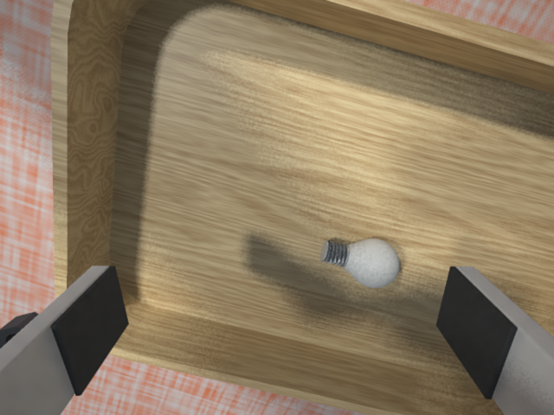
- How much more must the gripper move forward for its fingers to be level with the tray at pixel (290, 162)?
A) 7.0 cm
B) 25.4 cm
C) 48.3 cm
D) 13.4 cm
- A)
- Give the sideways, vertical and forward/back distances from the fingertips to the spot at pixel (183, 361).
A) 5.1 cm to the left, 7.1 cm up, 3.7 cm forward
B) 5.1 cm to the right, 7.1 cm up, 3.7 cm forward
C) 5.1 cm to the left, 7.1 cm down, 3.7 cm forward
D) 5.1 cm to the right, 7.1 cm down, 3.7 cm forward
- C)
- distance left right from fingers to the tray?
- 0.5 cm to the right
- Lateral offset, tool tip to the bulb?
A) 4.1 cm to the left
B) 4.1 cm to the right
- B)
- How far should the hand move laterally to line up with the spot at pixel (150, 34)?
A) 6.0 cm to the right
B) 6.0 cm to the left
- B)
